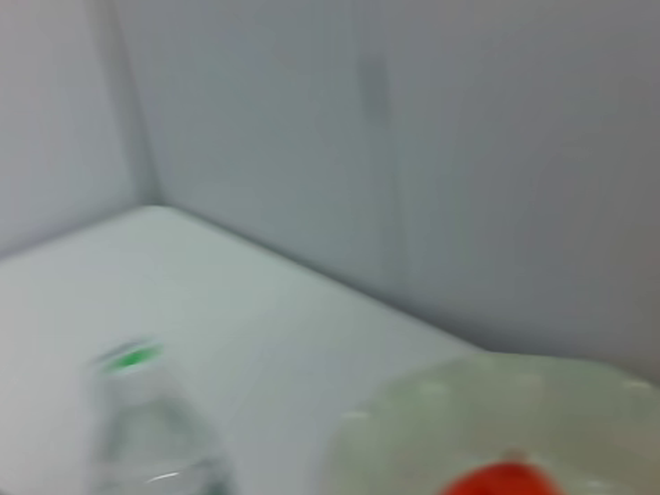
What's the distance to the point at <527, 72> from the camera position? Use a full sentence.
The range from the camera to the point at <527, 72> is 514 millimetres.
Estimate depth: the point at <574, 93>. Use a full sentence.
The estimated depth of the point at <574, 93> from the camera is 498 millimetres.
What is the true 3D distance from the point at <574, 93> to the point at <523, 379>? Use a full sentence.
The direct distance between the point at <574, 93> and the point at <523, 379> works out to 176 millimetres.
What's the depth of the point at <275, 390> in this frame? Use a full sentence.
The point at <275, 390> has a depth from the camera of 618 millimetres.
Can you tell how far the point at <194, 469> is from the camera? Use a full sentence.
The depth of the point at <194, 469> is 360 millimetres.
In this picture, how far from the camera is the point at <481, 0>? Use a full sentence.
The point at <481, 0> appears at a camera distance of 514 millimetres.
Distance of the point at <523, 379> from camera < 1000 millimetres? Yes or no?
Yes.
